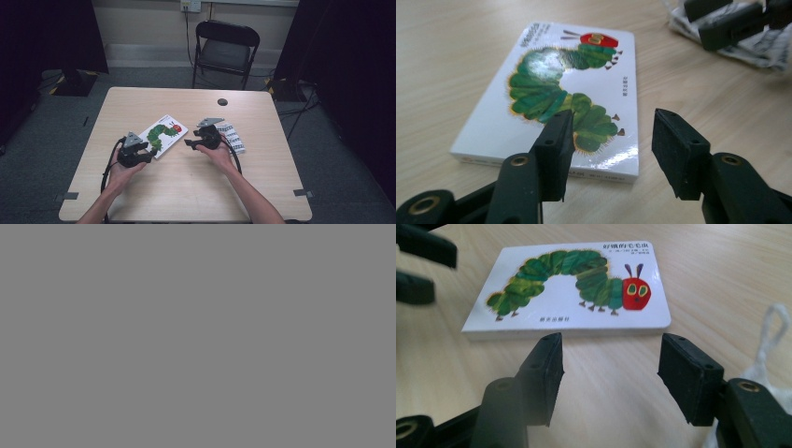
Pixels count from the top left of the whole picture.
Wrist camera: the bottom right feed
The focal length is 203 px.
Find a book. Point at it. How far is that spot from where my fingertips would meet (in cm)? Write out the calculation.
Where the fingertips would meet: at (609, 351), depth ≈ 11.2 cm
Book: at (569, 289), depth ≈ 19.2 cm
Forward = object depth - fingertip depth = 19.2 - 11.2 = 8.0 cm
Right of the fingertips ≈ -3.2 cm
Down from the fingertips ≈ -5.2 cm
Straight-line distance = √(forward² + right² + down²) = √(8.0² + (-3.2)² + (-5.2)²) = 10.1 cm
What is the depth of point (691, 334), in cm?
16.7
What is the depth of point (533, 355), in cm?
8.0
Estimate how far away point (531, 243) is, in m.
0.28
